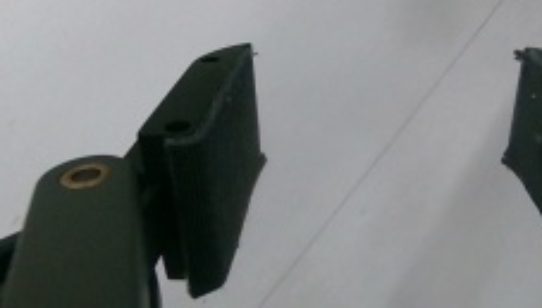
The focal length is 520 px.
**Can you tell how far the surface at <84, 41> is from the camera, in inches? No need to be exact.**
11 in

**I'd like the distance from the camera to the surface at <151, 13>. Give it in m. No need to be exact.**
0.27 m

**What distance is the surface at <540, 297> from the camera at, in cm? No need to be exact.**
15 cm

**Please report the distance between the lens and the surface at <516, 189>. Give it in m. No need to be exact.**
0.17 m

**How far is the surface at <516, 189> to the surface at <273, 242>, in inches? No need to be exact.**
3 in

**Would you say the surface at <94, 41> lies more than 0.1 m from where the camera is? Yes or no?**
yes

